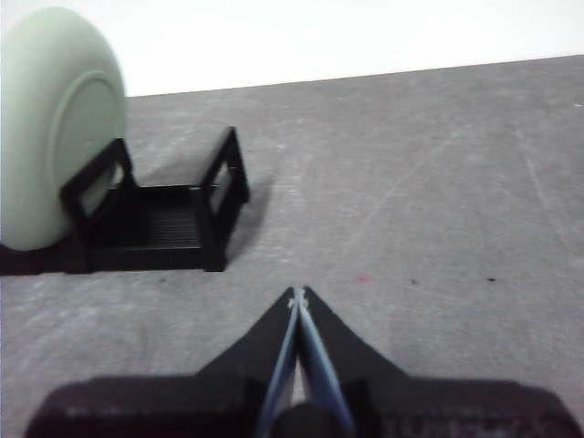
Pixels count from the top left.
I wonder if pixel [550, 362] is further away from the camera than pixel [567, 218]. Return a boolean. false
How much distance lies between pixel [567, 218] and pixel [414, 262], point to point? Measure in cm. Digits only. 13.7
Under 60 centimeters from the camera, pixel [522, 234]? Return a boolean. true
